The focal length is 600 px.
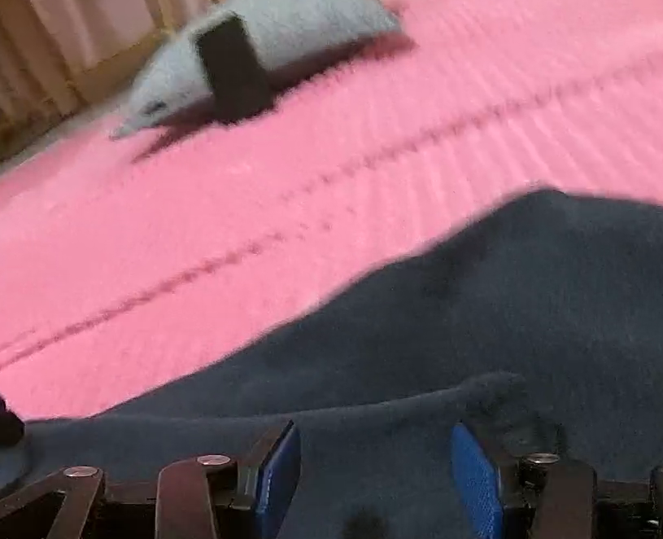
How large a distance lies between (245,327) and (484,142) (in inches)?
8.64

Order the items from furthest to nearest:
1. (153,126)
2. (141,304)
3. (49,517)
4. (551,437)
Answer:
(153,126) > (141,304) > (551,437) > (49,517)

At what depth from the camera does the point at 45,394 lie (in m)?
0.390

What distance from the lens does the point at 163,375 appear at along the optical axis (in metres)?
0.343

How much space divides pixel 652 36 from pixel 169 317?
1.625ft

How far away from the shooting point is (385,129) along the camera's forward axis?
20.72 inches

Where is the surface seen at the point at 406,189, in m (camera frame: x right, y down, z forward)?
(0.051, -0.055, 0.417)

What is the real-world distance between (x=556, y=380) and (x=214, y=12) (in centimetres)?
81.2

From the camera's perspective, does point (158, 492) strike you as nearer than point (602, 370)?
Yes

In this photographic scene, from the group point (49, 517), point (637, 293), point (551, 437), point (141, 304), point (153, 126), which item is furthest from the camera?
point (153, 126)

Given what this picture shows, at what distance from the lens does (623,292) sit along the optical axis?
205 mm

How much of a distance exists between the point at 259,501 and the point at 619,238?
7.35 inches

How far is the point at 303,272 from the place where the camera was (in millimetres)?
375

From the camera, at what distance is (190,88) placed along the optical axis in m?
0.781

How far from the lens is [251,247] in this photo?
43.8cm

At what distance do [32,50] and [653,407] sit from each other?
2.244 m

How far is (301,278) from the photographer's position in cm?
37.1

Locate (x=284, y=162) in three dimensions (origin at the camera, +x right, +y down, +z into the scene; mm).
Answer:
(-44, -99, 559)

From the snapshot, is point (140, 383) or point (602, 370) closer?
point (602, 370)

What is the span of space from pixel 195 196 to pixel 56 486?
1.731 feet

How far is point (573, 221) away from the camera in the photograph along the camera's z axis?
0.790 ft

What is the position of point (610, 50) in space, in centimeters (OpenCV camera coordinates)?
(25.4, -20.3, 49.3)

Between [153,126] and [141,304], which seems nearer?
[141,304]
